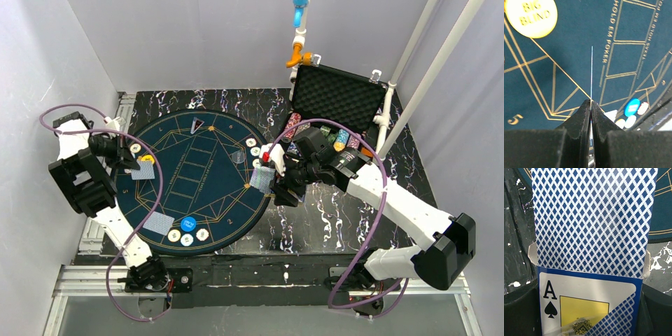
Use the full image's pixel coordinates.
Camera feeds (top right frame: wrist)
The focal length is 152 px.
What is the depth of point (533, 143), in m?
0.032
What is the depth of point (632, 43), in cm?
27.3
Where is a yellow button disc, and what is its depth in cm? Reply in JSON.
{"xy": [531, 15], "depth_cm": 15.4}
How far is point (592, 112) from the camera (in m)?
0.110
